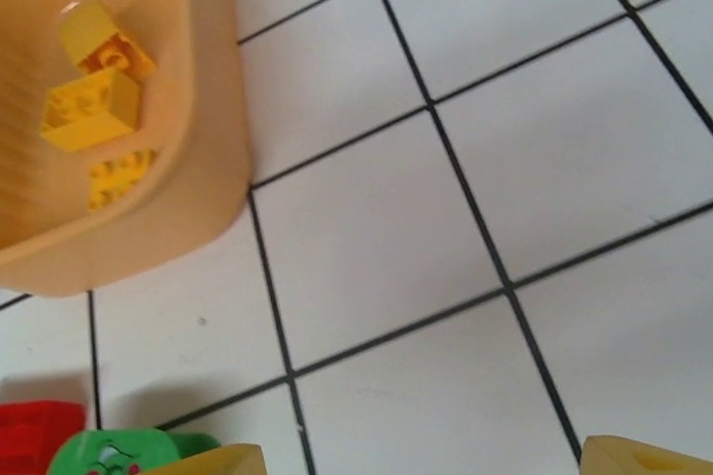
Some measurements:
The range from the camera to the yellow brick @ (91, 111) is 29.5 cm.
Side to side, the width of the yellow brick @ (91, 111) is about 3.7 cm.
The object referred to as the yellow brick @ (91, 111) is roughly 5.5 cm long.
